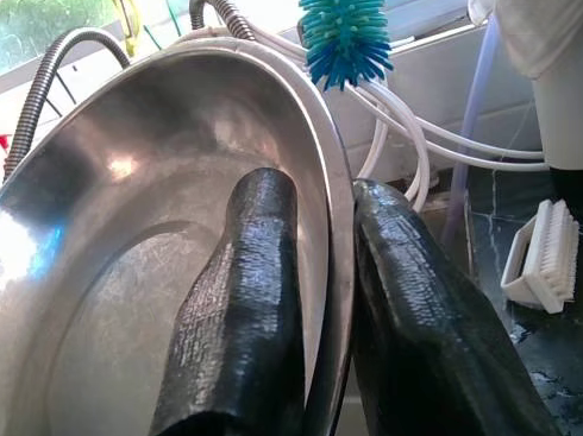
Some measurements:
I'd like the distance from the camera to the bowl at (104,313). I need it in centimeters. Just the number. 18.1
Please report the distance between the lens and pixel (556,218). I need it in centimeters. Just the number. 28.7
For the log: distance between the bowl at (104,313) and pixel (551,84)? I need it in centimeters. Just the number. 28.5
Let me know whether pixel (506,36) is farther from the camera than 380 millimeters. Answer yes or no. no
